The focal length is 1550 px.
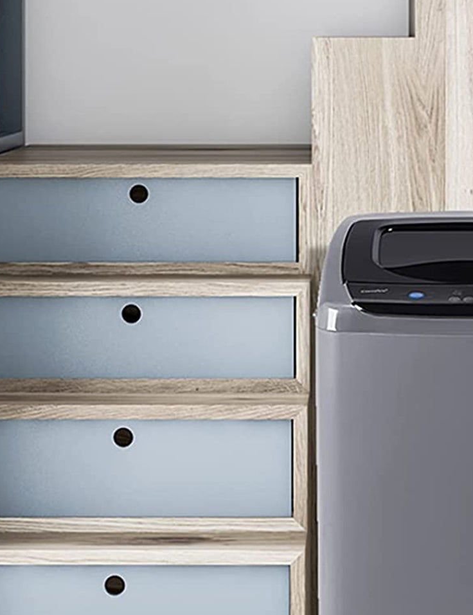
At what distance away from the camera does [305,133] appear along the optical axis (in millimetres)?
3188

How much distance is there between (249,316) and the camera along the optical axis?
8.37 feet

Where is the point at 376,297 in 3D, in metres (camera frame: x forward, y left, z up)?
(1.84, -0.17, 0.01)

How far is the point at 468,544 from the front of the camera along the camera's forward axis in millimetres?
1802

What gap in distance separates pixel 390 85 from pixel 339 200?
0.71ft

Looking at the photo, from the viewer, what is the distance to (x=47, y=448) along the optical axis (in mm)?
2483

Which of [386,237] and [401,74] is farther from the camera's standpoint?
[401,74]

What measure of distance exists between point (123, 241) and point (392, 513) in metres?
1.01

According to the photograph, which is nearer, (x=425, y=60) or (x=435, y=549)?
(x=435, y=549)

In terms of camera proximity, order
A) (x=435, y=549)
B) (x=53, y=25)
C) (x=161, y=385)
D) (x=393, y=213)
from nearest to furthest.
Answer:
(x=435, y=549) → (x=393, y=213) → (x=161, y=385) → (x=53, y=25)

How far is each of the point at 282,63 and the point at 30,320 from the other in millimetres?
900

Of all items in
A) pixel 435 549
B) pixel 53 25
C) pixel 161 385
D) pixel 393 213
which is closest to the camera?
pixel 435 549

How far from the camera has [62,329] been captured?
2.56 metres

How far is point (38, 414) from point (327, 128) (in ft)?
2.32

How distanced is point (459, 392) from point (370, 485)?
151mm

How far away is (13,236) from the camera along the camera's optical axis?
2.68 metres

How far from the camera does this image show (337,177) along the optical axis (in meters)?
2.69

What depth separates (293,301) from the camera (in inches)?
100

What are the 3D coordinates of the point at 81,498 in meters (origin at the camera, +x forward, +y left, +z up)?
(2.49, 0.25, -0.31)

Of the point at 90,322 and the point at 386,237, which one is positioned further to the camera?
the point at 90,322

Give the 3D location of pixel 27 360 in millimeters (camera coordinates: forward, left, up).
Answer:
(2571, 346, -88)

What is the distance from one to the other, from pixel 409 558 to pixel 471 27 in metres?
1.17

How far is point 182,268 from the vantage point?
8.72ft
